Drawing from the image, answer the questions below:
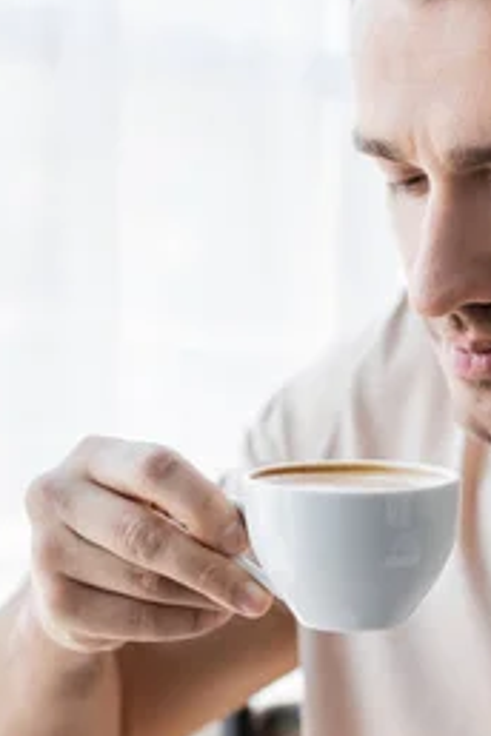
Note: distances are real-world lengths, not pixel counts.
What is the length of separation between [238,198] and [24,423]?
0.33m

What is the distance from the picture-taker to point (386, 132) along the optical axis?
98cm

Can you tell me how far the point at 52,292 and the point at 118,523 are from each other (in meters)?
0.57

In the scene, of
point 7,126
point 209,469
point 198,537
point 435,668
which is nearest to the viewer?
point 198,537

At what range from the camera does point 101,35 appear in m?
1.44

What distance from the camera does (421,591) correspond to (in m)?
0.86

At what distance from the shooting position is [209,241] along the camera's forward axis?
161 centimetres

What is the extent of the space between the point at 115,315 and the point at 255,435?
247mm

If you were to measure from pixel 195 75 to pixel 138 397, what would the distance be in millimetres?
299

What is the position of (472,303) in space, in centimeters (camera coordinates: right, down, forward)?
(13, -4, 98)

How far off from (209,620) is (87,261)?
21.7 inches

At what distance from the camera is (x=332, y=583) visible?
0.82m

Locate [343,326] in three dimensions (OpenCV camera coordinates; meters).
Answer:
(0.10, -0.04, 1.78)

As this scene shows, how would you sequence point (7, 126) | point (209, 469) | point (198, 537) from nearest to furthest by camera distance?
point (198, 537), point (7, 126), point (209, 469)

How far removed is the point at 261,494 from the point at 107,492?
13cm

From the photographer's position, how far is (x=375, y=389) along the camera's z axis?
1.25 m

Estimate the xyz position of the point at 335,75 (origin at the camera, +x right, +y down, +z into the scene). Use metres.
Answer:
(0.09, -0.29, 1.71)

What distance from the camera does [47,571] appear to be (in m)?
0.96

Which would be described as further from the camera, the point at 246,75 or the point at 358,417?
the point at 246,75

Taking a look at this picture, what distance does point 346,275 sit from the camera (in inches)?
69.7

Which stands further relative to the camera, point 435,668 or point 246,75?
point 246,75

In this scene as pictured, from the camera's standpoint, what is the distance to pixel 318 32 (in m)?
1.68

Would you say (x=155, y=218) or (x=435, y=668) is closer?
(x=435, y=668)
